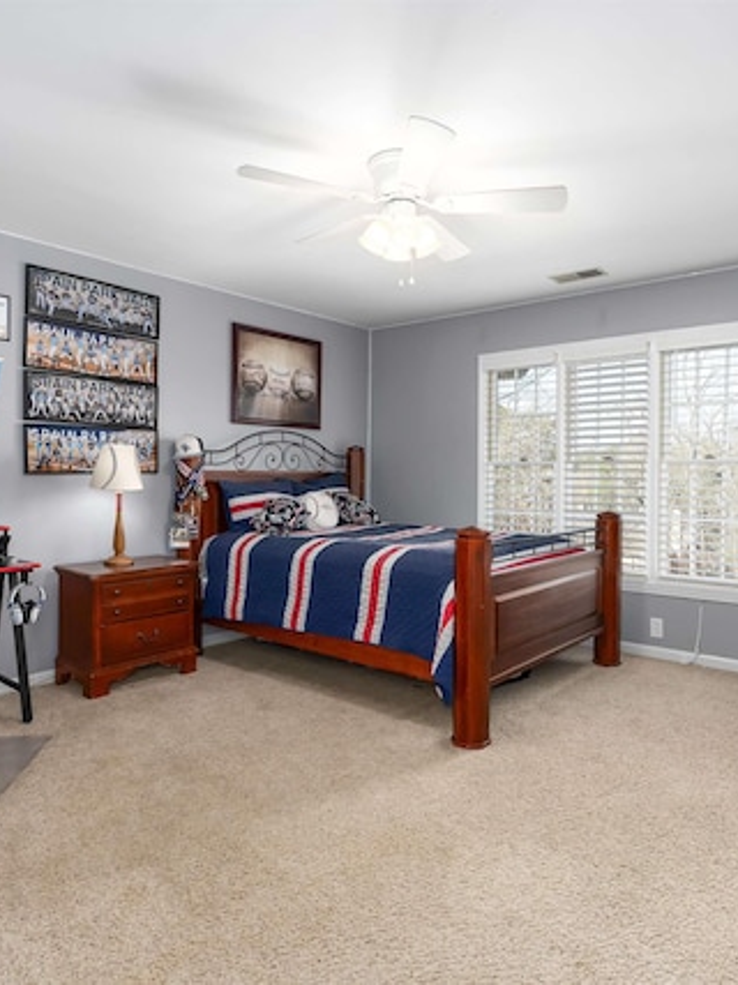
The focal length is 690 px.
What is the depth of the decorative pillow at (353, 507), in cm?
519.3
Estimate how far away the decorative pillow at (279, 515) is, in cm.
459.4
